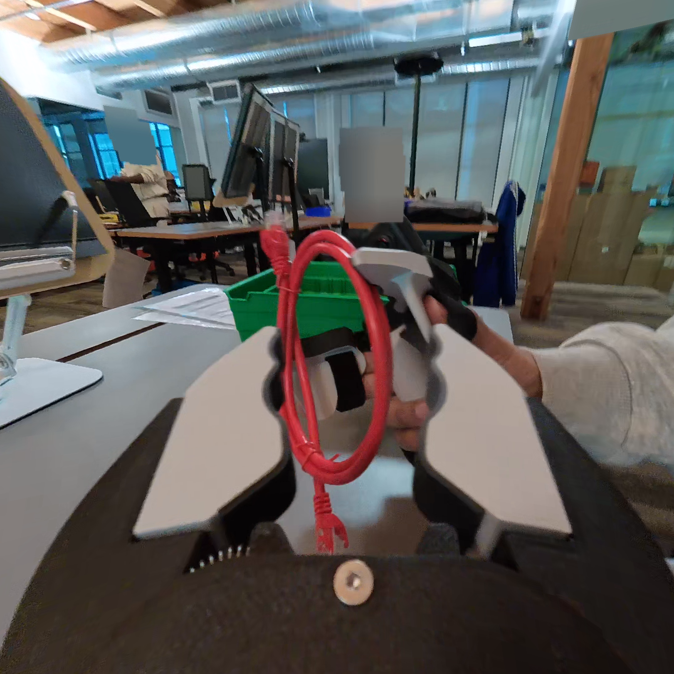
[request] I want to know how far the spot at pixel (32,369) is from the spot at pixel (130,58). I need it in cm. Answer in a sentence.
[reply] The segment joining the spot at pixel (32,369) and the spot at pixel (130,58) has a length of 660.8 centimeters.
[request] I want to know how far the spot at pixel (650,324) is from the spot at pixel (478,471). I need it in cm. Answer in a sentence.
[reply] The segment joining the spot at pixel (650,324) and the spot at pixel (478,471) has a length of 362.5 centimeters.
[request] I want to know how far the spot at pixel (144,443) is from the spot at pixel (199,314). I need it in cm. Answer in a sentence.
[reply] The segment joining the spot at pixel (144,443) and the spot at pixel (199,314) has a length of 62.8 centimeters.
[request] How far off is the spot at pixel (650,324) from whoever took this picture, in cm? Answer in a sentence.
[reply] The spot at pixel (650,324) is at a depth of 261.6 centimeters.
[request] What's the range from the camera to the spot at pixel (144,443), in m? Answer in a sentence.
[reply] The spot at pixel (144,443) appears at a camera distance of 0.080 meters.
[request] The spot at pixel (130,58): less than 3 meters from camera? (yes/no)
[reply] No.
